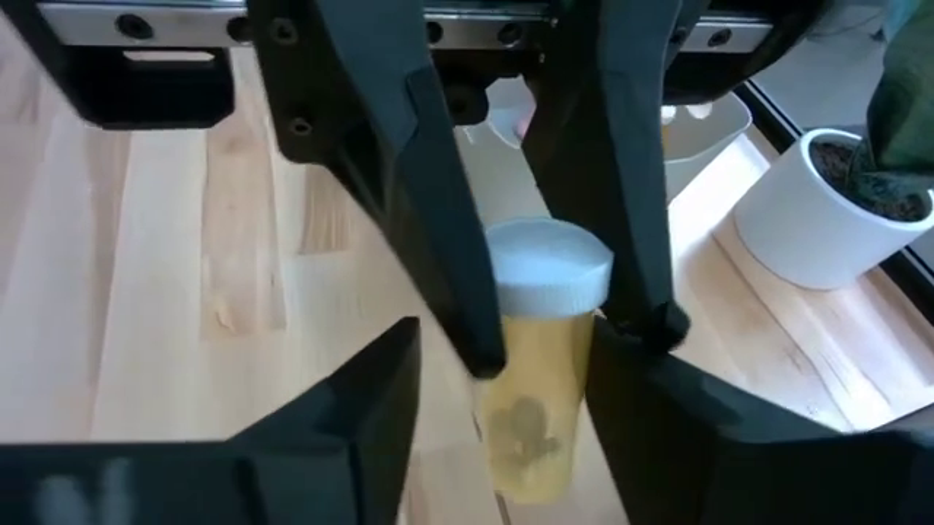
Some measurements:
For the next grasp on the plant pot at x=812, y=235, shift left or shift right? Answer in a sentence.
To reach the plant pot at x=812, y=235, the hand has to go right.
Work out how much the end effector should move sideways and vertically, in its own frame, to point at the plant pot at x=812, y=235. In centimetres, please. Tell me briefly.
Move the gripper 23 centimetres right and 4 centimetres down.
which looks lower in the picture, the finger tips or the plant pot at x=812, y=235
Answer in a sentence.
In the picture, the finger tips appear lower than the plant pot at x=812, y=235.
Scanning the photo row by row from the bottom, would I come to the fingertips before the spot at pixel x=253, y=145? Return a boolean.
True.
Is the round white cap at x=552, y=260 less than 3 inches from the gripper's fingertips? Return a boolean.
True
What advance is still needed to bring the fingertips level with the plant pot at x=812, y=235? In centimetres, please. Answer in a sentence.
The remaining forward travel before the fingers are even with the plant pot at x=812, y=235 is 21 centimetres.
